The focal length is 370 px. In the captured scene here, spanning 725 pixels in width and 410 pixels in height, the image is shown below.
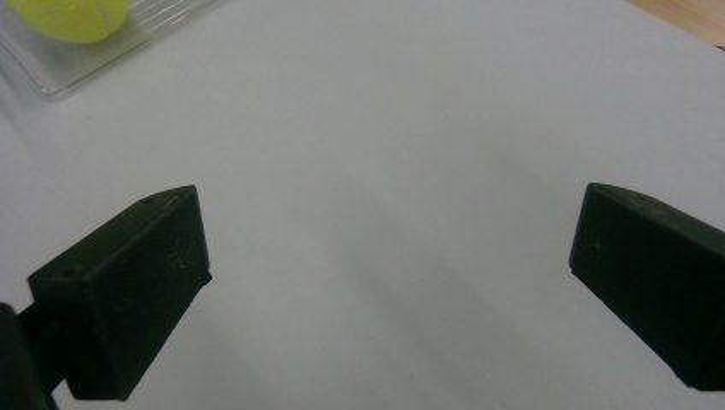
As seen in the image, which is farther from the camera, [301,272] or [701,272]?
[301,272]

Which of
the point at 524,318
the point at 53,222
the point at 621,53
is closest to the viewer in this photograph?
the point at 524,318

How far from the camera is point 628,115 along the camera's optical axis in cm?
22.8

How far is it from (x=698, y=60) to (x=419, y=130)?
19.4cm

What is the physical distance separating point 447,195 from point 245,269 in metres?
0.115

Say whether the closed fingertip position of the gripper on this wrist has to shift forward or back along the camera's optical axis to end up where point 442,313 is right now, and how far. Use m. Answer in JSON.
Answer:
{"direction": "forward", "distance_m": 0.069}

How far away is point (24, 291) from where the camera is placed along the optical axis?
0.608 ft

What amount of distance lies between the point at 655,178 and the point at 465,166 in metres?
0.107

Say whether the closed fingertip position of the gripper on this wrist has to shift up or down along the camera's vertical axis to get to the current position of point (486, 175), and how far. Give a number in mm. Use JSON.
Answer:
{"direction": "up", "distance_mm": 26}

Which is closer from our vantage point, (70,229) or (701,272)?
(701,272)

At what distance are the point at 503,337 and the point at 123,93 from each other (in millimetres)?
270

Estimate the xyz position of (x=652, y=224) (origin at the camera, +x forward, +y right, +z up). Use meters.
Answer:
(0.069, 0.055, -0.004)

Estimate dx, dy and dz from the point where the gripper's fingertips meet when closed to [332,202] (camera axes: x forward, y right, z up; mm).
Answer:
(94, -25, 10)

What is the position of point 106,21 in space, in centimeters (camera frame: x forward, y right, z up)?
(23.5, -16.2, 11.8)

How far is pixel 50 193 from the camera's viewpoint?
20.9cm

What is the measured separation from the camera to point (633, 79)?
0.785ft

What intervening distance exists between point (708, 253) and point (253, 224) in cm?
18.1

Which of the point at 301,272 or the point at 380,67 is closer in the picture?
the point at 301,272

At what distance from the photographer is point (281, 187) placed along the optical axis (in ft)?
0.691

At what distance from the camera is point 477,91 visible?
23.8cm

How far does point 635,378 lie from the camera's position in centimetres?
16.9

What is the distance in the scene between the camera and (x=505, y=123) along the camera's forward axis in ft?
0.745

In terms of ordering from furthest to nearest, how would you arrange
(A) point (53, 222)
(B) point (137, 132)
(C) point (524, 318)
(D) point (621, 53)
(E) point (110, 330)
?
(D) point (621, 53)
(B) point (137, 132)
(A) point (53, 222)
(C) point (524, 318)
(E) point (110, 330)

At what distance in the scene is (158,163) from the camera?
21.8 cm

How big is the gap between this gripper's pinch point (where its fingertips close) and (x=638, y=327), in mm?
63

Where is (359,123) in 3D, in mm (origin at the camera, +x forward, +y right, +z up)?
(228, -1, 51)

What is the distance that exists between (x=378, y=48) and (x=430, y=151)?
0.089 metres
